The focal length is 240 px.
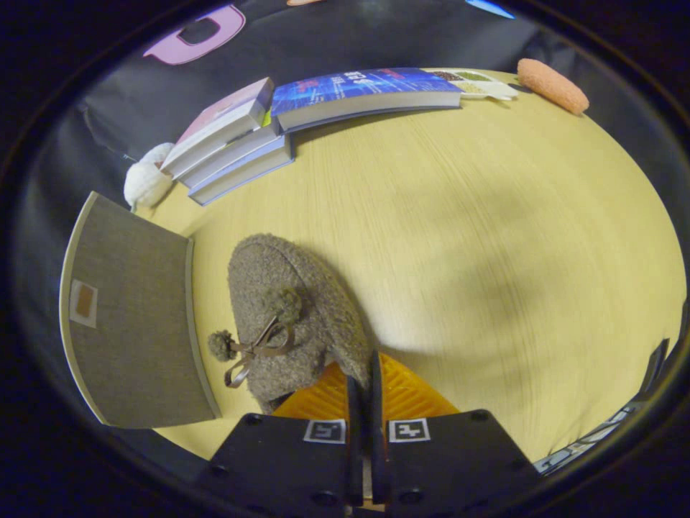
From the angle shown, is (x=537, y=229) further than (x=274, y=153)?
No

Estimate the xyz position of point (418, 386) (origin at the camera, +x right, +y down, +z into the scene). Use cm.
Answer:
(3.4, 7.0, 9.3)

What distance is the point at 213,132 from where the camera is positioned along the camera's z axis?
8.88 inches

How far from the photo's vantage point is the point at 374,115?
0.947 feet

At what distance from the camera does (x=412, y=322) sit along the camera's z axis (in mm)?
168

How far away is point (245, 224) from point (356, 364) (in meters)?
0.23

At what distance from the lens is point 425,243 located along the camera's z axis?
0.19 m

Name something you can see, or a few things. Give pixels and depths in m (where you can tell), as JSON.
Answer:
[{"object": "fuzzy brown shoe", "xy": [290, 309]}, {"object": "grey storage box", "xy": [131, 324]}, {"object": "wooden table", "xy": [476, 237], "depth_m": 0.179}, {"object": "orange sponge", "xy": [552, 85]}, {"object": "white plush toy", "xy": [146, 183]}]

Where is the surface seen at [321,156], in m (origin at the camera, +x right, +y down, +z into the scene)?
(-0.033, -0.152, 0.279)

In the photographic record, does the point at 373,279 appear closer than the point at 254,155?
Yes

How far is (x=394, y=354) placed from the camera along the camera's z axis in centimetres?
16.3

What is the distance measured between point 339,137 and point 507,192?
0.23 meters

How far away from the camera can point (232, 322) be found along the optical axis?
22.4 cm

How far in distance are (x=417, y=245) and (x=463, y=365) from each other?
0.387 feet

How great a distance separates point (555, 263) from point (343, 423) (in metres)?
0.21

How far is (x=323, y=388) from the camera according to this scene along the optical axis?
99 millimetres

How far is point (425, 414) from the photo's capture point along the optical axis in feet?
0.23

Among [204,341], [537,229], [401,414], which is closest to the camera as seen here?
[401,414]
